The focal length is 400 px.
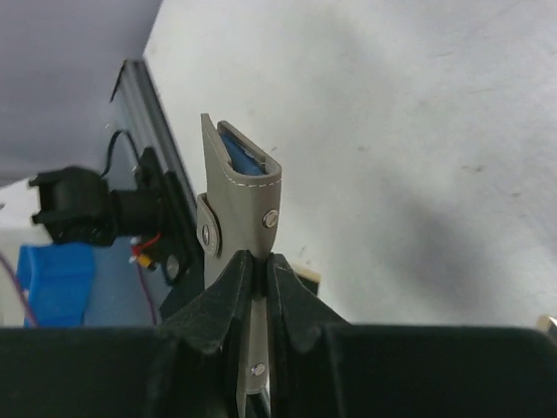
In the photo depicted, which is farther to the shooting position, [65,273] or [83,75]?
[65,273]

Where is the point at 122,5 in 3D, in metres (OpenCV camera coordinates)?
(-0.236, -0.307, 0.587)

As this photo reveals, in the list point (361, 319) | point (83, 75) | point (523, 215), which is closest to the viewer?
point (523, 215)

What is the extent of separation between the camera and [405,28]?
258mm

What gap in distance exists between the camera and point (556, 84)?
0.20 m

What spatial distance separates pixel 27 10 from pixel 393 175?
572mm

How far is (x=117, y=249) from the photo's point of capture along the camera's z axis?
685 millimetres

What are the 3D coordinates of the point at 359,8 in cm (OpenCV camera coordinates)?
(5.8, -14.5, 28.7)

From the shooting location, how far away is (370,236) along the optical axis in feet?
0.92

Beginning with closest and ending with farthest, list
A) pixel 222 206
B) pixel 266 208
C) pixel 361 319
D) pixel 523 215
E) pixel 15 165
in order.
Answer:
pixel 266 208, pixel 222 206, pixel 523 215, pixel 361 319, pixel 15 165

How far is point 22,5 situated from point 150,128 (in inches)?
9.40

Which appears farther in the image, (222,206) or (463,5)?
(463,5)

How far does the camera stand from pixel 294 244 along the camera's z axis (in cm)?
34.0

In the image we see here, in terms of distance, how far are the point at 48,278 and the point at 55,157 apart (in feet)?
0.78

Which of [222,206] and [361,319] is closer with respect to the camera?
[222,206]

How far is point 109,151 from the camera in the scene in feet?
2.36

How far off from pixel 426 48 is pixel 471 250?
126mm

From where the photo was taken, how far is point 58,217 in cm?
41.9

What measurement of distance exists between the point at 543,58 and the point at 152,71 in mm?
509

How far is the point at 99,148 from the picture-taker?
782 mm

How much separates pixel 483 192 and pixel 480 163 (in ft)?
0.05

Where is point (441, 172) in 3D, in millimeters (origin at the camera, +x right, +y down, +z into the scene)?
(98, -22, 240)

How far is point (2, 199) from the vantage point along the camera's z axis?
41.4 centimetres
